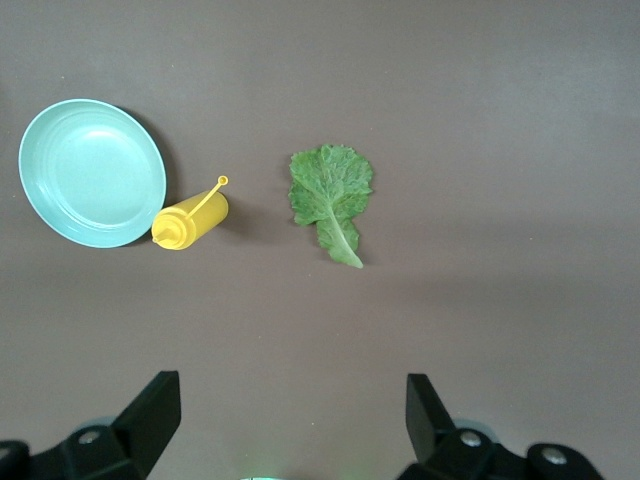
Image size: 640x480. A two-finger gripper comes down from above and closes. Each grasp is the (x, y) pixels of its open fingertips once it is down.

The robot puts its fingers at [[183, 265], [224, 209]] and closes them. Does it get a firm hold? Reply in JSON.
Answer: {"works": false, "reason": "slips"}

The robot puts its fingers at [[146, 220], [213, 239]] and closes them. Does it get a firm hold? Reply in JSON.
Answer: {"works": true}

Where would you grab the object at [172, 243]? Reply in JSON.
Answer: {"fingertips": [[153, 196], [215, 245]]}

